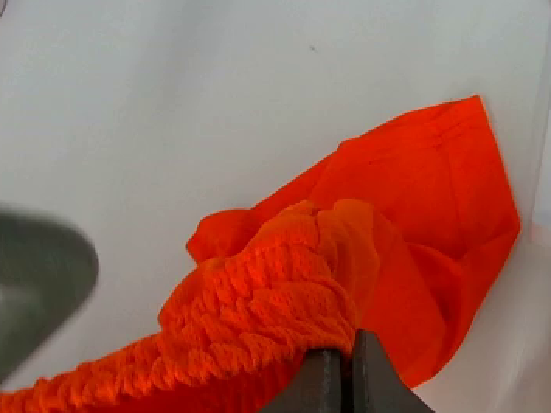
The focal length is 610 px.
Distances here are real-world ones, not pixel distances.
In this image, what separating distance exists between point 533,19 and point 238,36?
0.732 feet

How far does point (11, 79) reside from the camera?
56.9 cm

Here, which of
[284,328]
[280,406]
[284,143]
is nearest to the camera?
[280,406]

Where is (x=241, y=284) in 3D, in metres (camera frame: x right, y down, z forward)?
(-0.008, 0.019, 0.146)

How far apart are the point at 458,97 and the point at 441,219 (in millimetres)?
90

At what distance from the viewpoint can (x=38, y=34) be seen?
56.9cm

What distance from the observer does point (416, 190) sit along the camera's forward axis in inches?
16.42

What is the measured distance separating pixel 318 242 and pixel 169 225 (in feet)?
1.13

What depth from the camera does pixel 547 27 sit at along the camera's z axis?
1.361 feet

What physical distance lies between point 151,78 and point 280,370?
425mm

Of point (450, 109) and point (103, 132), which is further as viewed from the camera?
point (103, 132)

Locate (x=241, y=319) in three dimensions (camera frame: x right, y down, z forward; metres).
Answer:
(-0.008, 0.026, 0.139)

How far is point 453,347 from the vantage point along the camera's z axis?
0.38 metres

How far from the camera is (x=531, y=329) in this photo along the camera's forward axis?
1.240 feet

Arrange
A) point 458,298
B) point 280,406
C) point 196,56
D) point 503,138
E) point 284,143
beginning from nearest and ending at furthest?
point 280,406
point 458,298
point 503,138
point 284,143
point 196,56

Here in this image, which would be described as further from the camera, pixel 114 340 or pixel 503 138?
pixel 114 340

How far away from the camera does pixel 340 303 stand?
0.14 m

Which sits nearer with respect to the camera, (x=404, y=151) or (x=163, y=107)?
(x=404, y=151)

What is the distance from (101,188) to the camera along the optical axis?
0.52 metres

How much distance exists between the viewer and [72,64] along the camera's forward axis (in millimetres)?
550

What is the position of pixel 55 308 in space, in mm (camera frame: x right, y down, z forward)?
(-30, 14, 87)

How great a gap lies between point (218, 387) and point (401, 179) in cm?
30.8

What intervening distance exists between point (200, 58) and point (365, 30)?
0.13 meters
